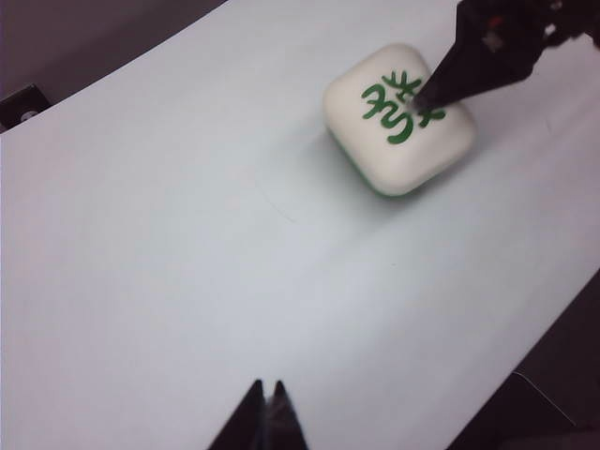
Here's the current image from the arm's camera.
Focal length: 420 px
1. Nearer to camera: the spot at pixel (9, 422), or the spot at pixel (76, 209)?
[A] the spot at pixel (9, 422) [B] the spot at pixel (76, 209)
A
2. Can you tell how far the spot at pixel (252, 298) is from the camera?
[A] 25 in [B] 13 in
B
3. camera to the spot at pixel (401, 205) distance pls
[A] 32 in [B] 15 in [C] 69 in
B
